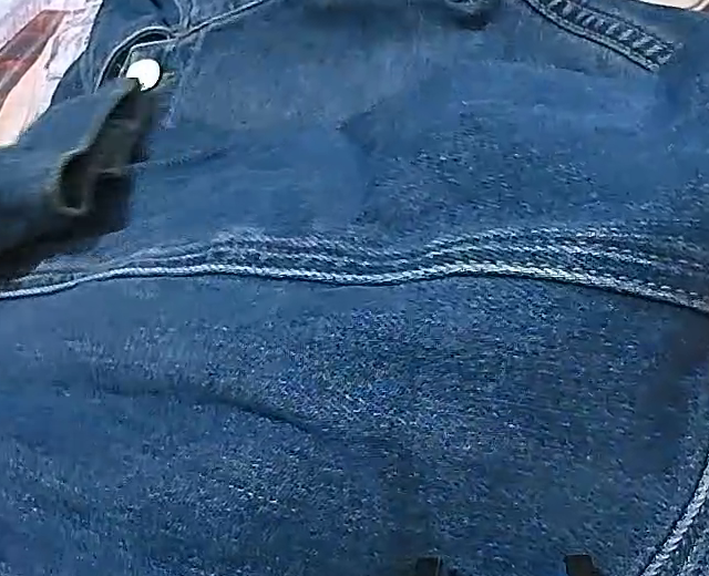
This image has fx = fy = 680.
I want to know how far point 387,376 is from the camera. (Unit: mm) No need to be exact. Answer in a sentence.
The estimated depth of point 387,376 from the camera is 135 mm.
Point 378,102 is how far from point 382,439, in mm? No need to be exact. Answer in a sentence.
The 3D distance between point 382,439 and point 378,102 comes to 128 mm.
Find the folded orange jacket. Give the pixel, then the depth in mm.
I can't answer that: there isn't a folded orange jacket in the photo.
